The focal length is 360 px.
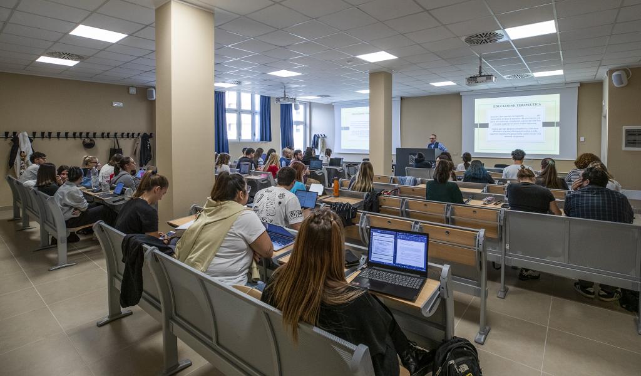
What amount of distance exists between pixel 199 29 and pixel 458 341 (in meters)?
3.95

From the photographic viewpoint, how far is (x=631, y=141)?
740cm

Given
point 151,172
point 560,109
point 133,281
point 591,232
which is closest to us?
point 133,281

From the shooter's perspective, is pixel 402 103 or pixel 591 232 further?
pixel 402 103

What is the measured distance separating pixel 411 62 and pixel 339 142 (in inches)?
293

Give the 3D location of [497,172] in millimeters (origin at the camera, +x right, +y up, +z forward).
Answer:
(3775, 326, 7570)

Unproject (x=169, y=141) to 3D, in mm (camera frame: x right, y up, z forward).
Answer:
(-1629, 505, 3850)

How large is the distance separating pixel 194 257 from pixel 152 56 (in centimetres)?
534

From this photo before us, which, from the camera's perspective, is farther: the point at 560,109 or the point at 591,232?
the point at 560,109

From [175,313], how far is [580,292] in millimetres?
3526

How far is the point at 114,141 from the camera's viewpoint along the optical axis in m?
8.96

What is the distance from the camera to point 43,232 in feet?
15.7

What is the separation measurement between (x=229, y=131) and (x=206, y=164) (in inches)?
310

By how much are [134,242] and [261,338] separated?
111cm

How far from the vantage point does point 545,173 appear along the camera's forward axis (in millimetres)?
4520

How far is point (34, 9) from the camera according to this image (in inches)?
158

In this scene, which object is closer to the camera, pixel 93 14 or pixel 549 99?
pixel 93 14

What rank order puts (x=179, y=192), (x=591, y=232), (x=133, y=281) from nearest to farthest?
(x=133, y=281) → (x=591, y=232) → (x=179, y=192)

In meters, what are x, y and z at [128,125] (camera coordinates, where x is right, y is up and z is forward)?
(-4.96, 1.63, 9.20)

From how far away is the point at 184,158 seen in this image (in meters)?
3.96

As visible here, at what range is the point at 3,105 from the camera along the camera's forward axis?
24.0 feet

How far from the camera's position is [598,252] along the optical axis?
2.74 m

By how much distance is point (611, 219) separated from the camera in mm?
3027
